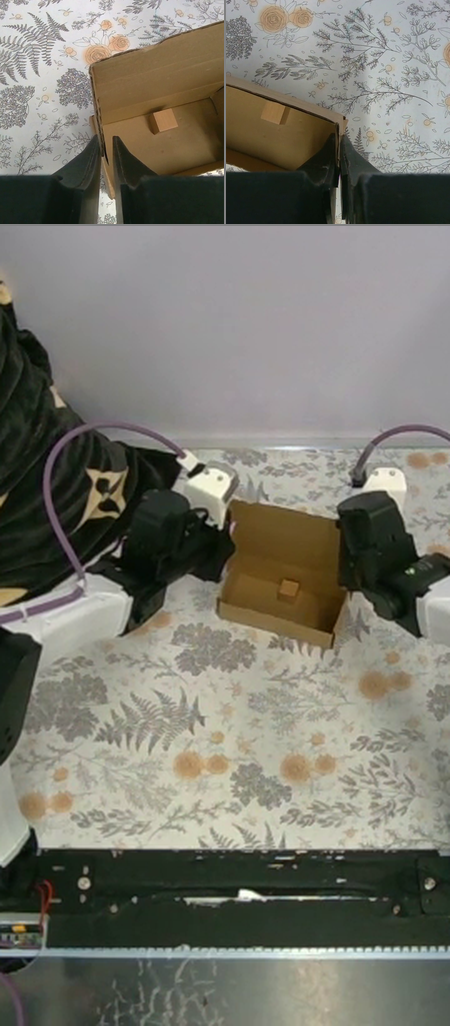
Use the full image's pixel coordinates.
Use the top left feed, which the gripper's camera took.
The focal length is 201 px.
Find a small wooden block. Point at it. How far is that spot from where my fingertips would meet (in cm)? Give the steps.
Where the fingertips would meet: at (108, 139), depth ≈ 14.9 cm
Small wooden block: at (163, 121), depth ≈ 25.0 cm
Forward = object depth − fingertip depth = 25.0 − 14.9 = 10.1 cm
Right of the fingertips ≈ 6.7 cm
Down from the fingertips ≈ -1.0 cm
Total distance = √(forward² + right² + down²) = √(10.1² + 6.7² + (-1.0)²) = 12.2 cm
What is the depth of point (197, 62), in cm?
14.0
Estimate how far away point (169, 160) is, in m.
0.262
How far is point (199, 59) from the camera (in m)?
0.136
